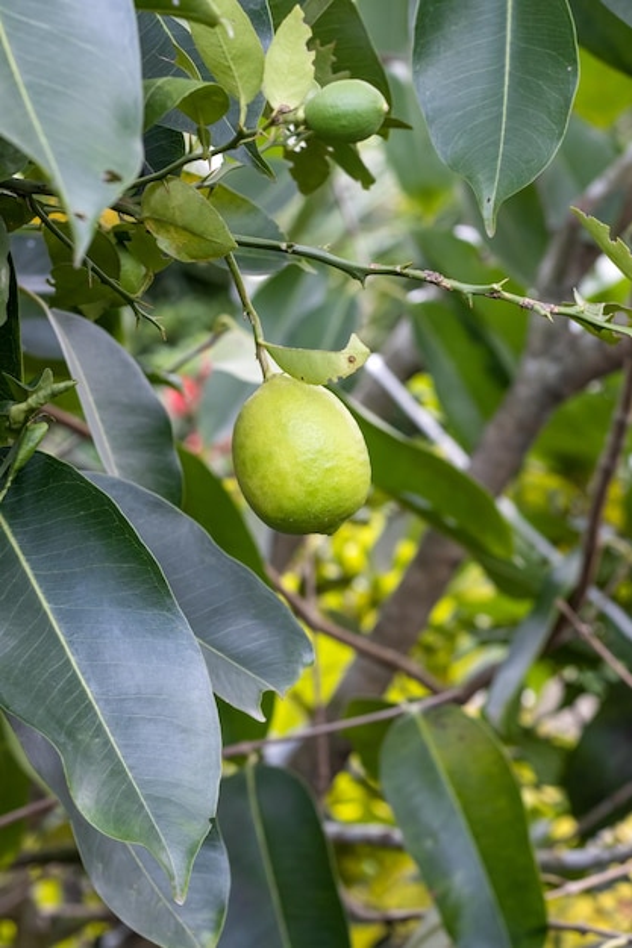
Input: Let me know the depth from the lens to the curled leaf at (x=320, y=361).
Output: 608 mm.
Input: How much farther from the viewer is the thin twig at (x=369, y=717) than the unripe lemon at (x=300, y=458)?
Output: 430 mm.
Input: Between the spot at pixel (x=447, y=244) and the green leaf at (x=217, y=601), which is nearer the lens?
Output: The green leaf at (x=217, y=601).
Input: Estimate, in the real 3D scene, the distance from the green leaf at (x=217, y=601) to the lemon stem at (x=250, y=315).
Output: 134 mm.
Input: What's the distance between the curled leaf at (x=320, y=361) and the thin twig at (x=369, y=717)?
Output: 478 mm.
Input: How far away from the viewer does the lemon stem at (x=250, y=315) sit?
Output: 632 mm.
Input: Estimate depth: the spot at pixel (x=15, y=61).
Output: 518 mm.
